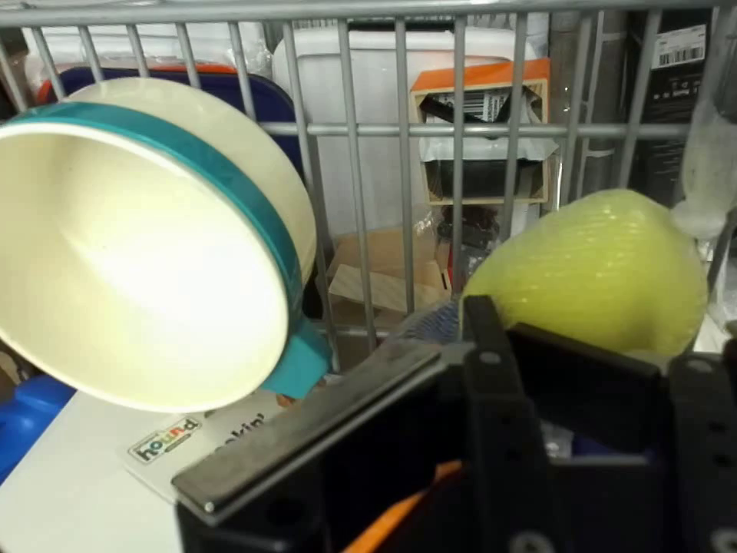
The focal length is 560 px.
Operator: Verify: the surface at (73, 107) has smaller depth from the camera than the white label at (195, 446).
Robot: Yes.
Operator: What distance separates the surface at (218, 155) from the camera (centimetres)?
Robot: The depth is 18.9 centimetres.
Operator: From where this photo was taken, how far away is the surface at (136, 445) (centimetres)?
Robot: I'd estimate 26.1 centimetres.
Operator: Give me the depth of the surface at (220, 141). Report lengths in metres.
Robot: About 0.194 metres.
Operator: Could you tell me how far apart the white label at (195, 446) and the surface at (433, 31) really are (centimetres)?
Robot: Somewhere around 48.6 centimetres.
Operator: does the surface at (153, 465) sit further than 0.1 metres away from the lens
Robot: Yes.
